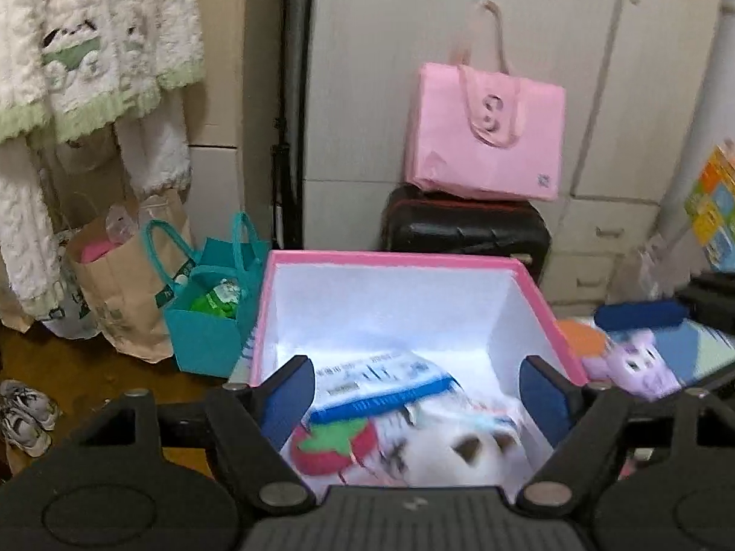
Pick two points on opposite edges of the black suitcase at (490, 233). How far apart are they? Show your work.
True span ~ 36.2 cm
Edges: (385, 211), (549, 246)
Span in pixels = sqrt((549 - 385)**2 + (246 - 211)**2) = 168 px
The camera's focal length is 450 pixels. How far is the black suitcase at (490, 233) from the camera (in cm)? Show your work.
Depth = focal length * true span / span in pixels = 450 * 36.2 / 168 = 97.0 cm
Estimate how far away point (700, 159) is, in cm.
105.3
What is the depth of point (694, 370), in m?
0.438
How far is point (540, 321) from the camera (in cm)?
32.8
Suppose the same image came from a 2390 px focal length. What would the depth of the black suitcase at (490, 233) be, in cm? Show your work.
Depth = focal length * true span / span in pixels = 2390 * 36.2 / 168 = 515.0 cm
